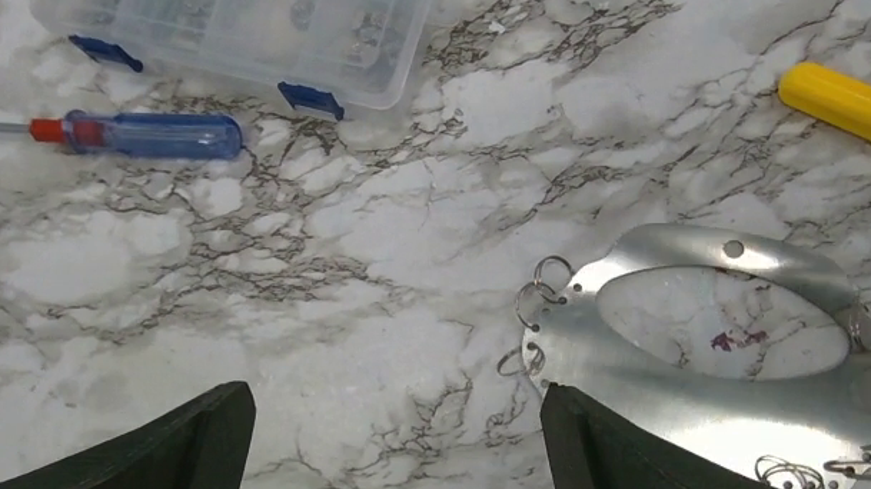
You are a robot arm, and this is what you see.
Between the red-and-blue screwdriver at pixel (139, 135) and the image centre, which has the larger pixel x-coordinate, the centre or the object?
the centre

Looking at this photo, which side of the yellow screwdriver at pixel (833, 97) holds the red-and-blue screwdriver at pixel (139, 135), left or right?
left

